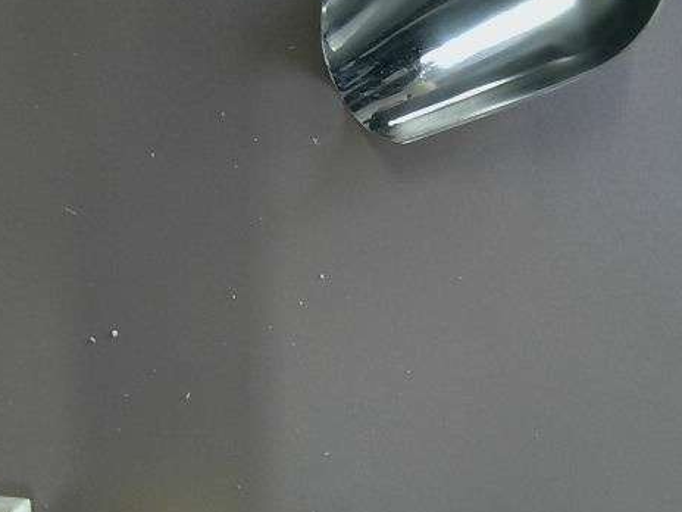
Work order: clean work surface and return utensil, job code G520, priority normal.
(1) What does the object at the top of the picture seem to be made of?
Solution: It seems to be made of shiny, polished metal.
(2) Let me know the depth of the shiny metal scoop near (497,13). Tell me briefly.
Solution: Its depth is about 11.2 inches.
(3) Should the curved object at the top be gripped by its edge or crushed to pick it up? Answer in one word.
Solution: Edge
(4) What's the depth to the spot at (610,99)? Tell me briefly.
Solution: About 12.2 inches.
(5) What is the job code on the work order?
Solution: G520
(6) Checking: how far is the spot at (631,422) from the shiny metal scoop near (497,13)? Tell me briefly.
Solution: It's about 8.0 inches.
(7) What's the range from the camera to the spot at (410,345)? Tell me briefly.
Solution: Roughly 12.9 inches.
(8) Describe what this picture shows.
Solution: A shiny, curved metal scoop lies at the top of a plain grey surface scattered with small pale specks, with the corner of something white at the bottom left.
